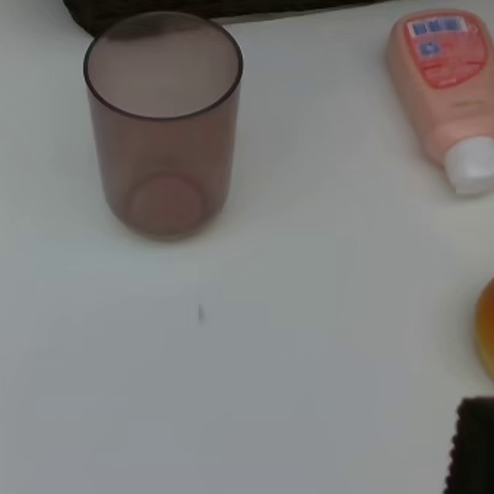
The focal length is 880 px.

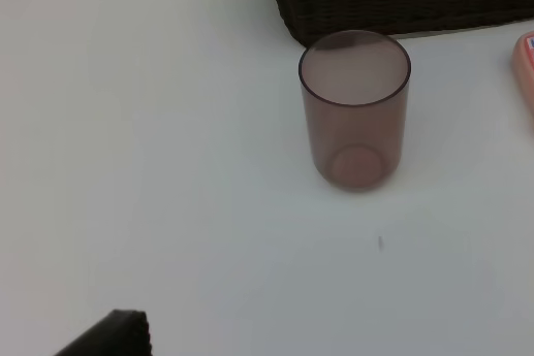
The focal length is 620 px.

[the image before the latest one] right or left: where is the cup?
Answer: left
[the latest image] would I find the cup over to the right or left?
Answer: right
